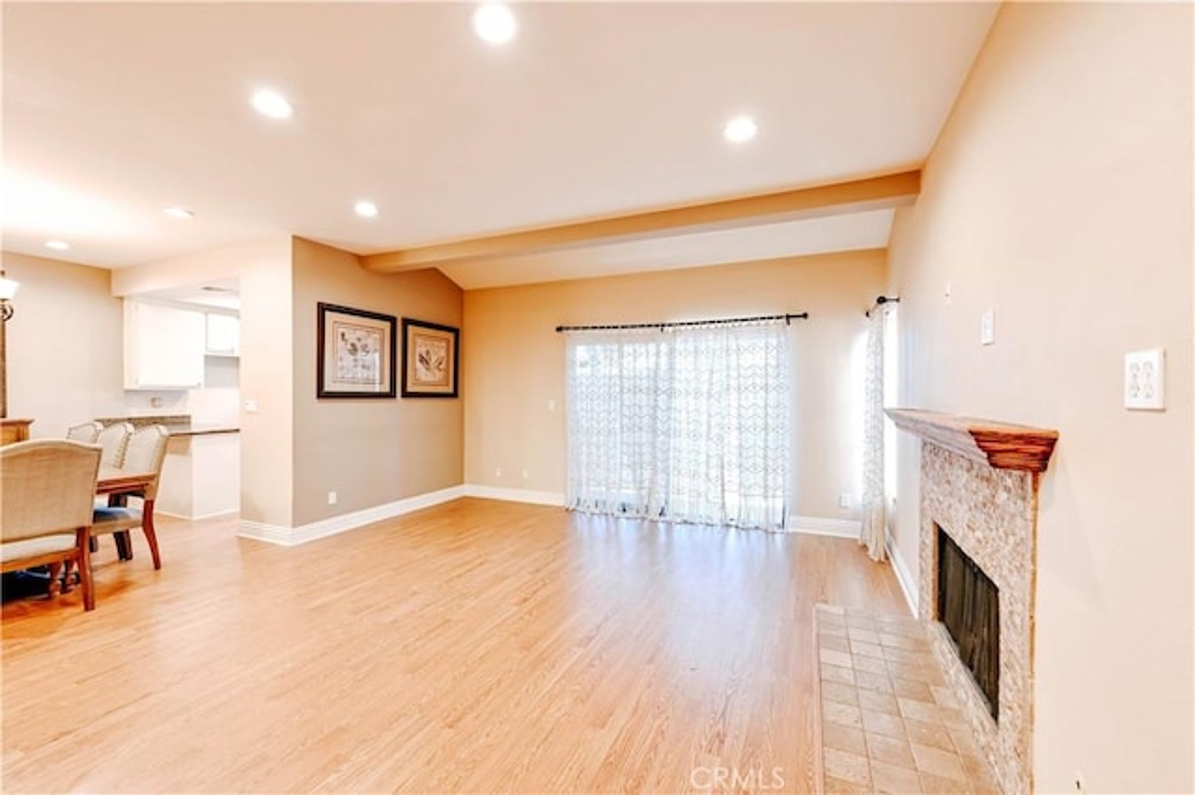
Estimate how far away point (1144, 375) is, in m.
0.929
